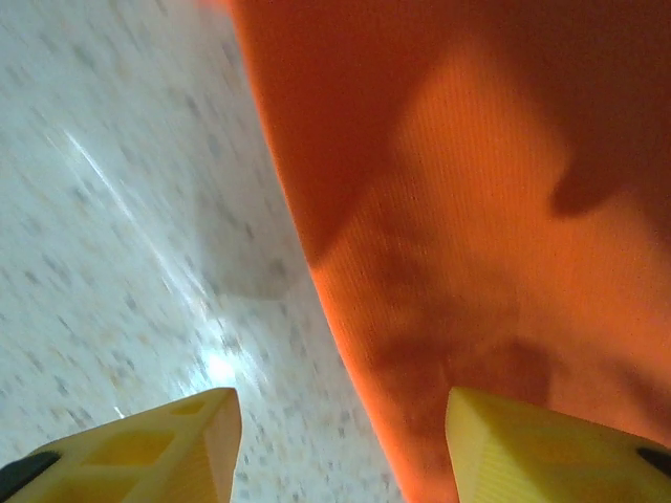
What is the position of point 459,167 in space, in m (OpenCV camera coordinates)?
(0.030, -0.021, 0.099)

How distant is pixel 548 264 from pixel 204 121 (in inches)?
3.78

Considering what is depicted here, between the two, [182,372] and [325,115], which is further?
[182,372]

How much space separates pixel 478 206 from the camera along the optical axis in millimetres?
104

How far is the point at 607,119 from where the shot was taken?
0.099 metres

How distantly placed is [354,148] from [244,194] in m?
0.030

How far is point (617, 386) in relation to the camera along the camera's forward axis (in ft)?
0.422

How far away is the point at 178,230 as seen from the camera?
0.342 ft

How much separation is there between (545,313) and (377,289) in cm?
5.1

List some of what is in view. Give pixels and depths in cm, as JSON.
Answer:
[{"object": "inside-out t-shirt", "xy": [472, 210], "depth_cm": 10.4}]

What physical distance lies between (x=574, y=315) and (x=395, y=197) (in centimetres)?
6.5

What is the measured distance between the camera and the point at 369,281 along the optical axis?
105 millimetres

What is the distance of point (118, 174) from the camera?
99mm

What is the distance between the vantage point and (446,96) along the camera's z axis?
3.65 inches

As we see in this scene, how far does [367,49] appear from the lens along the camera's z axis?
0.090 metres

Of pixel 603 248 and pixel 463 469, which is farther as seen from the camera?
pixel 603 248

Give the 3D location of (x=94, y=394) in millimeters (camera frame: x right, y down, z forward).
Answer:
(-71, 41, 120)
